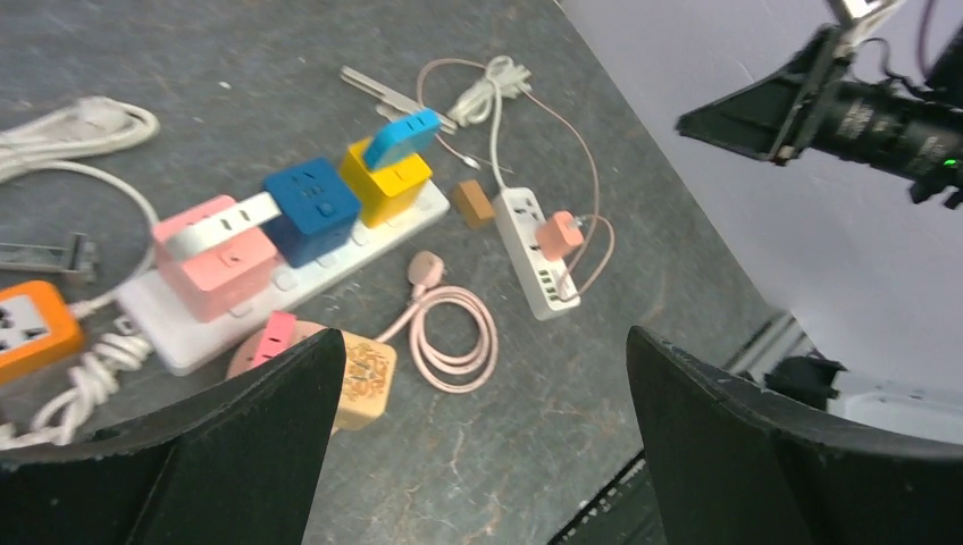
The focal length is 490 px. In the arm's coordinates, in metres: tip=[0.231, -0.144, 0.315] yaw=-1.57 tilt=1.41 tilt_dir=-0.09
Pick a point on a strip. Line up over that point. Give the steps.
Strip: at (525, 233)
Going straight down, the gripper lands at: (310, 465)
Gap right in the image ≈ 0.195 m
Gap up in the image ≈ 0.262 m
Image right, in the arm's axes = (cos(yaw), sin(yaw)) = (cos(-1.57), sin(-1.57)) = (0.001, -1.000)
Image up, in the arm's axes = (-sin(yaw), cos(yaw)) = (1.000, 0.001)
Move = gap right × image right + gap up × image up = 0.195 × (0.001, -1.000) + 0.262 × (1.000, 0.001) = (0.262, -0.195) m
Target = tip + move = (0.231, -0.144) + (0.262, -0.195) = (0.493, -0.339) m
Distance to move = √(0.262² + (-0.195)²) = 0.327 m
Lined up already (within 0.02 m)? 0.327 ≥ 0.02, so no
